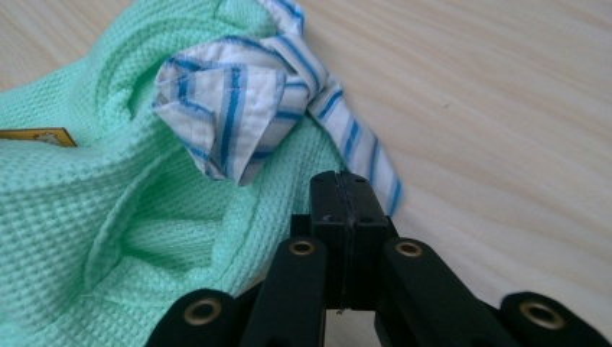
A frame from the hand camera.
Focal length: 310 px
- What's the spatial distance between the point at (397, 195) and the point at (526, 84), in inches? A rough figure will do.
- about 3 inches
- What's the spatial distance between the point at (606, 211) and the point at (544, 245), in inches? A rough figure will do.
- about 1 inch
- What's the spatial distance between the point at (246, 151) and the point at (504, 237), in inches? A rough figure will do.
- about 4 inches
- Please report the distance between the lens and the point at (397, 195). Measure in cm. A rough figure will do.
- about 12 centimeters
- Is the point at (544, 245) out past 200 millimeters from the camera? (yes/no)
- no
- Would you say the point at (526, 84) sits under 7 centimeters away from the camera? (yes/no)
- no
